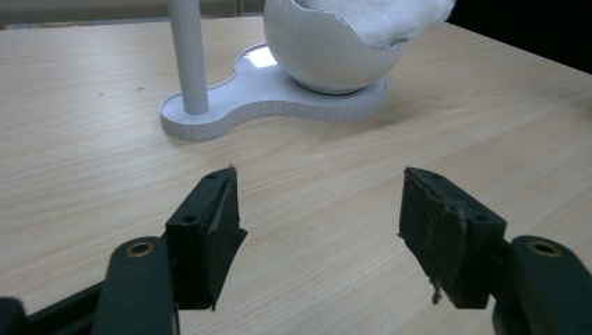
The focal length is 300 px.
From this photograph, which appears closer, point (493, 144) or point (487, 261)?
point (487, 261)

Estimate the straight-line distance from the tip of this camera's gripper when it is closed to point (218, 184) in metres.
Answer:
0.041

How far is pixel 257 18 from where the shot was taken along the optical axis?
0.509m

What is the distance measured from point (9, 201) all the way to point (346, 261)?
19.8 centimetres

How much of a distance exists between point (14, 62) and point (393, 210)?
0.391 meters

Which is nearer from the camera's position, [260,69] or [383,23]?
[383,23]

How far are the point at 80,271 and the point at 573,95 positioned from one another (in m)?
0.555

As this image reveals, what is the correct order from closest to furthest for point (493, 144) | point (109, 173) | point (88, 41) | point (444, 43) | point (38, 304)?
point (38, 304), point (109, 173), point (493, 144), point (88, 41), point (444, 43)

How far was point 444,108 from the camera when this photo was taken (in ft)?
1.087

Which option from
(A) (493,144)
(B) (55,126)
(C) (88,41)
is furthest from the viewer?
(C) (88,41)

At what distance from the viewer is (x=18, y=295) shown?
13.7 cm

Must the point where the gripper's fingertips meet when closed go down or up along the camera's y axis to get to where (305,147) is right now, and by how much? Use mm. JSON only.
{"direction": "up", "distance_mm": 24}

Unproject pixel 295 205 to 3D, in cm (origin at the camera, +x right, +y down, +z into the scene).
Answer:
(0.0, 2.5, 19.9)

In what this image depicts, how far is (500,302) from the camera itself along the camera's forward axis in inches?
2.59

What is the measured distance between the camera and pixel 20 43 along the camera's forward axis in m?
0.340

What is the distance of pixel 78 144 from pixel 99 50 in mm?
187

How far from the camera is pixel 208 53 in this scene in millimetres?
375

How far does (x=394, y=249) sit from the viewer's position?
18.1 centimetres

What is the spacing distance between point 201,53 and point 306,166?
114mm

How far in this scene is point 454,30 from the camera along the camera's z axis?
0.595 metres

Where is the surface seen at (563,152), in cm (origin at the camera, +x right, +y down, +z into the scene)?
(25.6, -1.4, 28.7)

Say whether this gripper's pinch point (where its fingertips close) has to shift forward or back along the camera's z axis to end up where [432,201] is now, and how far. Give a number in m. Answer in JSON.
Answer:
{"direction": "back", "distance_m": 0.030}

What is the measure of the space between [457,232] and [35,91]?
13.63 inches

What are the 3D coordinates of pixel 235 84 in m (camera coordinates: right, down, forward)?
(-0.059, -0.080, 0.292)

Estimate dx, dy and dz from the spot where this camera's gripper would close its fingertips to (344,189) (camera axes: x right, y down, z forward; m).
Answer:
(0.025, 0.008, 0.102)

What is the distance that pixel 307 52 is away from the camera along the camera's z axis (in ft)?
0.812

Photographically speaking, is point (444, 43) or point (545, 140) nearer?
point (545, 140)
